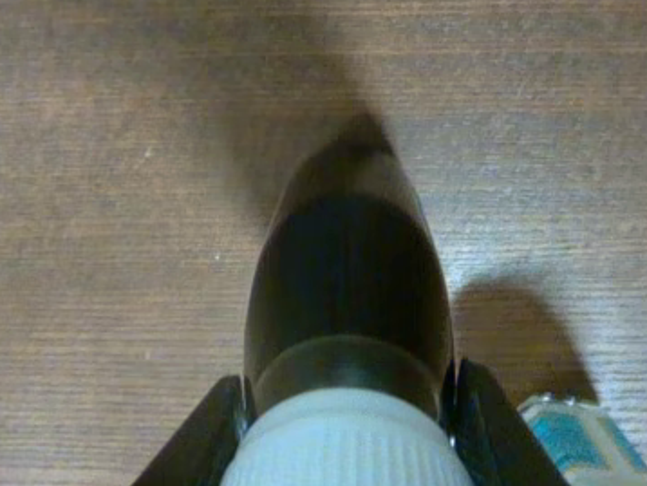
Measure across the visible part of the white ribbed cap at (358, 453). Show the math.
Physical size ≈ 2.6 cm
Edge pixels: (237, 453), (454, 453)
Size in pixels = 454 − 237 = 217 px
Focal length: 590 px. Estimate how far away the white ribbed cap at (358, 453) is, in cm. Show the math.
Distance = focal length × physical size / size in pixels = 590 × 2.6 / 217 = 7.1 cm
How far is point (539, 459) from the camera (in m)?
0.065
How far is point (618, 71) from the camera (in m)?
0.150
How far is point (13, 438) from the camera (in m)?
0.179
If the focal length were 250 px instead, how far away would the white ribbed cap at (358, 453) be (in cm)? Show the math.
Distance = focal length × physical size / size in pixels = 250 × 2.6 / 217 = 3.0 cm
